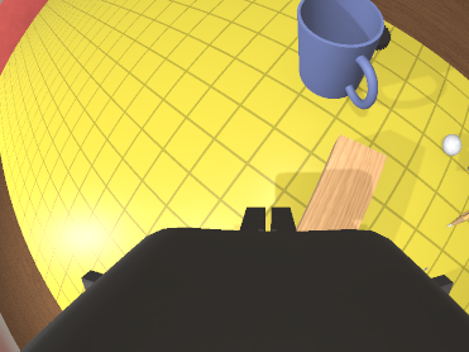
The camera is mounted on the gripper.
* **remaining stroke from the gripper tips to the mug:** 8.5 cm
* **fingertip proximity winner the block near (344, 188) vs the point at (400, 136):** the block near (344, 188)
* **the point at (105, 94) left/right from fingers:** 27.8 cm to the left
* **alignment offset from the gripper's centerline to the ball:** 21.4 cm to the right, 4.0 cm up
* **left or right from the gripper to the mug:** right
